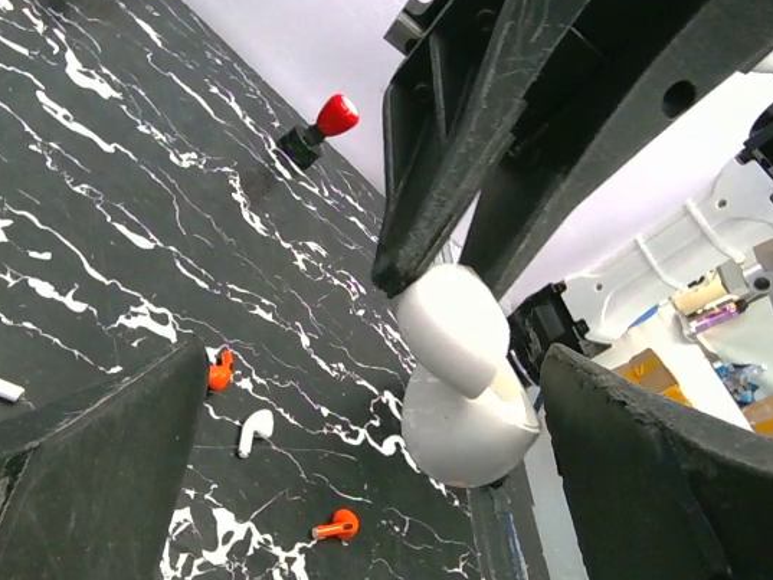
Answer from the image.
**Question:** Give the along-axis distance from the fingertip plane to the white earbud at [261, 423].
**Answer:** The white earbud at [261, 423]: 0.067 m.

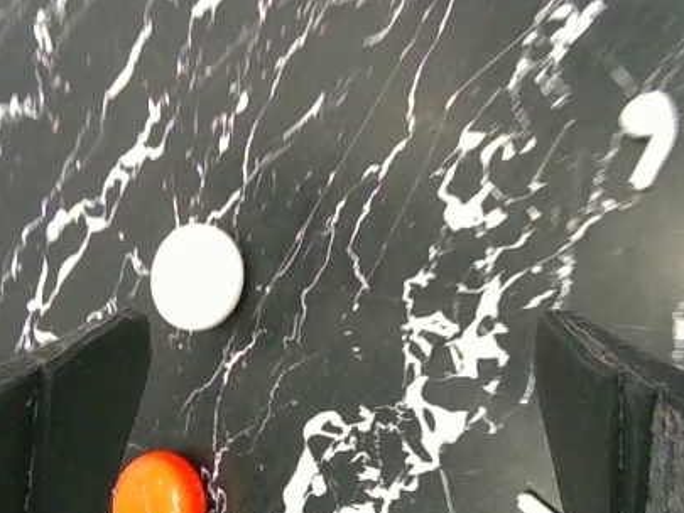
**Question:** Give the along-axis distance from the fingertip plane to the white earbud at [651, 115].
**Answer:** The white earbud at [651, 115]: 0.099 m.

